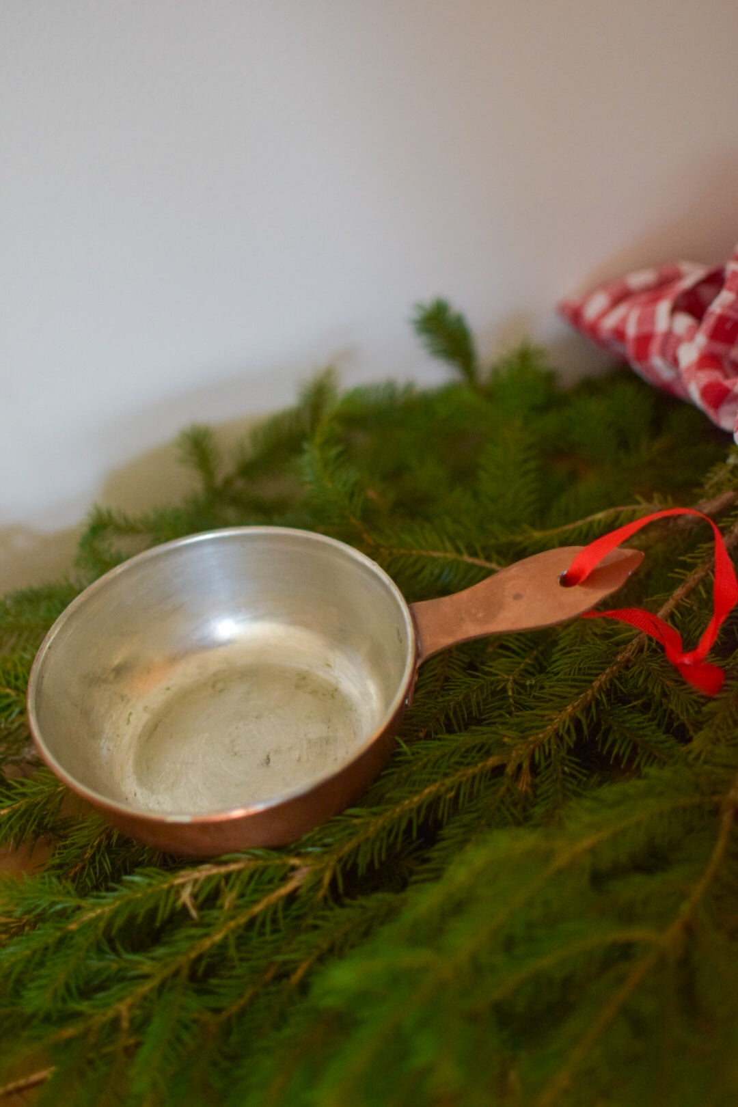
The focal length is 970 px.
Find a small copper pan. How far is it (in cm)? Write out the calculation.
Location: (258, 678)
Endpoints: (37, 744), (639, 562)
Size in pixels = sqrt((639 - 37)^2 + (744 - 562)^2) = 629 px
Physical size ≈ 23.0 cm
Depth = focal length * physical size / size in pixels = 970 * 23.0 / 629 = 35.5 cm
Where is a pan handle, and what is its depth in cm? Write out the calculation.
Location: (519, 599)
Endpoints: (417, 632), (641, 559)
Size in pixels = sqrt((641 - 417)^2 + (632 - 559)^2) = 236 px
Physical size ≈ 7.7 cm
Depth = focal length * physical size / size in pixels = 970 * 7.7 / 236 = 31.6 cm
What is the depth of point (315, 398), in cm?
43.5
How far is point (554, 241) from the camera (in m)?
0.430
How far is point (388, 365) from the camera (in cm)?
45.2
